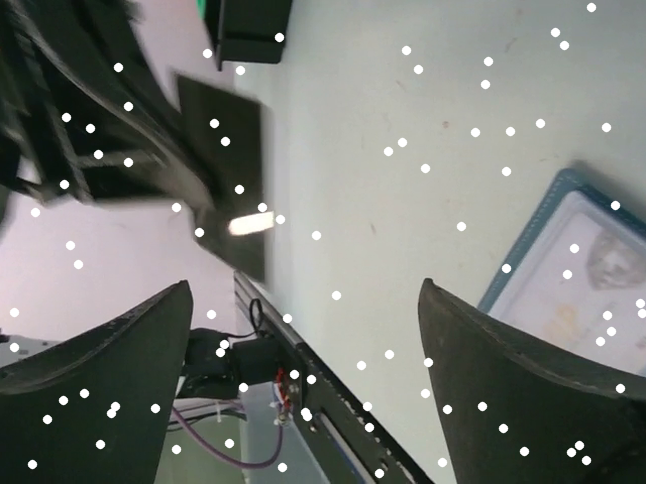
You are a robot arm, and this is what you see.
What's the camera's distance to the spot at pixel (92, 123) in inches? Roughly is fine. 8
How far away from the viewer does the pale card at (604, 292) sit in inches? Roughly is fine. 7
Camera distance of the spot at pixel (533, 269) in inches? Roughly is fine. 8
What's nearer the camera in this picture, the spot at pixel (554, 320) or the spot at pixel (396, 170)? spot at pixel (554, 320)
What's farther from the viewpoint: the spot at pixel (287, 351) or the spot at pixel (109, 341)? spot at pixel (287, 351)
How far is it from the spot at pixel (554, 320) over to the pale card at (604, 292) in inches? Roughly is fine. 1
